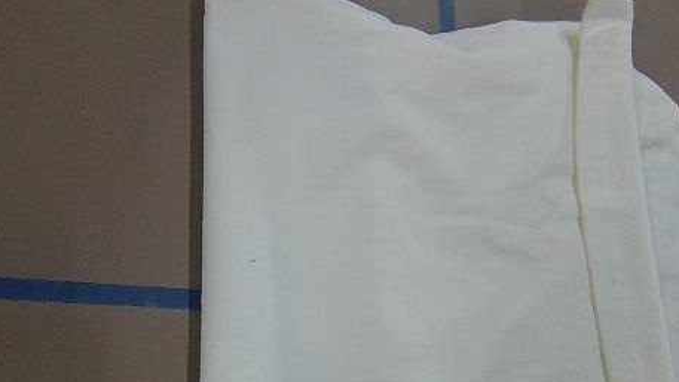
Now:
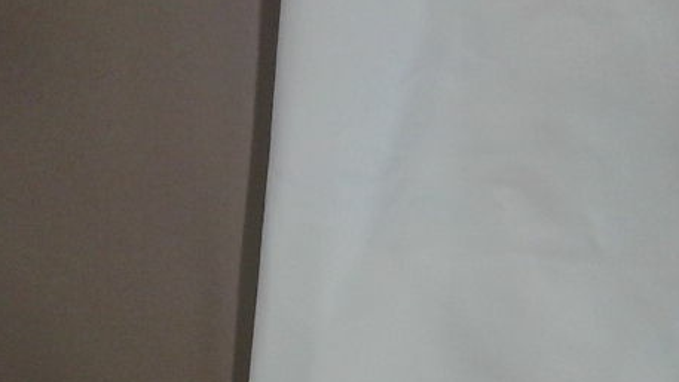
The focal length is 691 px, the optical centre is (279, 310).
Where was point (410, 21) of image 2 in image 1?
out of view
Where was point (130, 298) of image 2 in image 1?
out of view
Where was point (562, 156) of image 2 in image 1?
out of view
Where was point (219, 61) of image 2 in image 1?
out of view
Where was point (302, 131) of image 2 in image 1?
out of view
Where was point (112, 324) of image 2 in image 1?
out of view
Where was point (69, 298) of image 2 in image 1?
out of view
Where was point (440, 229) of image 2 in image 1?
out of view
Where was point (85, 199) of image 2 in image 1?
out of view
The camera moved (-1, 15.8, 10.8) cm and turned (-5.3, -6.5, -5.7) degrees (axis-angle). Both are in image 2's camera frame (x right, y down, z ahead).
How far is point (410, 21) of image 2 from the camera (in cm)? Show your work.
In image 1: out of view, so can't triangulate
Depth: about 21.0 cm
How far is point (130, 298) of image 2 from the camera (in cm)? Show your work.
In image 1: out of view, so can't triangulate
Depth: about 19.0 cm
